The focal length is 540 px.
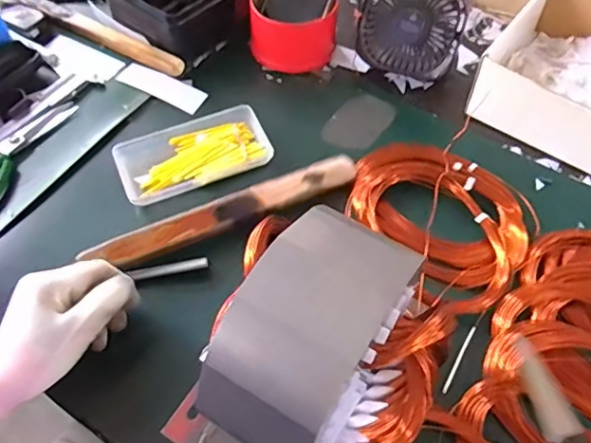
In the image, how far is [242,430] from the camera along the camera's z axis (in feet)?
0.972

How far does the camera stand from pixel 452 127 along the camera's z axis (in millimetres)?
608

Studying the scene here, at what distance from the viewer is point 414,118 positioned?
2.011ft

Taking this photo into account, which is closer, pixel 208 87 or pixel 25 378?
pixel 25 378

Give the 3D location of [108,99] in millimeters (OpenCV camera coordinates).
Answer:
(-217, -142, 633)

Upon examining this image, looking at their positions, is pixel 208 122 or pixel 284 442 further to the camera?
pixel 208 122

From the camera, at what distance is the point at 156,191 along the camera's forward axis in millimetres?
548

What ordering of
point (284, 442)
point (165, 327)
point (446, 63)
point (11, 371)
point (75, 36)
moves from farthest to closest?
point (75, 36)
point (446, 63)
point (165, 327)
point (11, 371)
point (284, 442)

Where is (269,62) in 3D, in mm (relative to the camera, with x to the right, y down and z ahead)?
(-31, -194, 664)

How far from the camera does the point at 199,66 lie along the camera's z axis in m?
0.667

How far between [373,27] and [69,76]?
357mm

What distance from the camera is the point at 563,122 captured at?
54.7 centimetres

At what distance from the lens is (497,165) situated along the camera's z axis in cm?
57.2

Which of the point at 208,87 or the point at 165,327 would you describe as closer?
the point at 165,327

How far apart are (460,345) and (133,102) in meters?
0.443

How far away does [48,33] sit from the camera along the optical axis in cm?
68.7

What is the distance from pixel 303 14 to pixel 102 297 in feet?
1.339

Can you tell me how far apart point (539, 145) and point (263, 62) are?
0.332 metres

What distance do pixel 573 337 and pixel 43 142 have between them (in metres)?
0.560

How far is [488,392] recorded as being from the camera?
1.388ft

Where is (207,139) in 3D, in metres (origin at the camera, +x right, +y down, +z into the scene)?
(-0.094, -0.087, 0.579)

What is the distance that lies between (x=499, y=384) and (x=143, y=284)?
0.320m

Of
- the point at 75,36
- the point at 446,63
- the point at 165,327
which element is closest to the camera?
the point at 165,327
